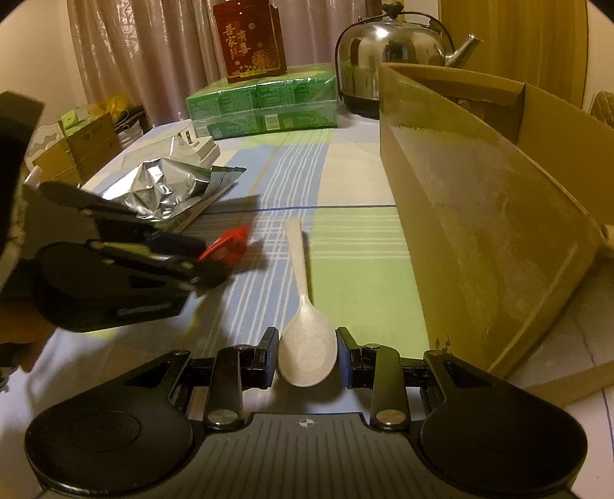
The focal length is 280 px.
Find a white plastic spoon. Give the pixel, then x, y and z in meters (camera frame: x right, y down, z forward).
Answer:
[303,338], at (-0.001, 0.036, 0.141)

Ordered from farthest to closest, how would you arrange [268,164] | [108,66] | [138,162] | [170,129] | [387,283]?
[108,66] > [170,129] > [268,164] > [138,162] > [387,283]

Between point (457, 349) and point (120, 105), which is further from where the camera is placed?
point (120, 105)

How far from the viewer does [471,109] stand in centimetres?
27.8

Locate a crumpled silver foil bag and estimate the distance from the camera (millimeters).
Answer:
(169, 188), 234 millimeters

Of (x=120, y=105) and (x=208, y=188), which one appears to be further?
(x=120, y=105)

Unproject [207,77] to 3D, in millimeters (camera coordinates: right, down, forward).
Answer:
(-509, -979, 1185)

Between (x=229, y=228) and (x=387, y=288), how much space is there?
0.162m

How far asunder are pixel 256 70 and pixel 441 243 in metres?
0.478

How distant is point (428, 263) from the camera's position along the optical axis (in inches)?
6.36

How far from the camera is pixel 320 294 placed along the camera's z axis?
0.202 m

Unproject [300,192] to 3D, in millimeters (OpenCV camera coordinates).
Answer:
(-6, -82, 306)

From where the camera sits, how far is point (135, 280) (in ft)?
0.406

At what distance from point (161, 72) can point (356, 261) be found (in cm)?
165.1

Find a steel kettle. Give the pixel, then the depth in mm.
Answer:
(395, 58), 400 mm

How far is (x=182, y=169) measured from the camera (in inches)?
9.12

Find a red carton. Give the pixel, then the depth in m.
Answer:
[250, 42], 0.384 m

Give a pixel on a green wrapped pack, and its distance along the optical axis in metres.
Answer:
(265,104), 0.421 metres

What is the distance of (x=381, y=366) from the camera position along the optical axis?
82 mm

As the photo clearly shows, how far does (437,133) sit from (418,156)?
43 millimetres

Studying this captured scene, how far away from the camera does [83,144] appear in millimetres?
852

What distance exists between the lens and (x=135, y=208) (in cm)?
23.9

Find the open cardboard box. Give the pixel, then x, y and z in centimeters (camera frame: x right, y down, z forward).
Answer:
(480, 215), at (6.2, -1.8, 8.7)
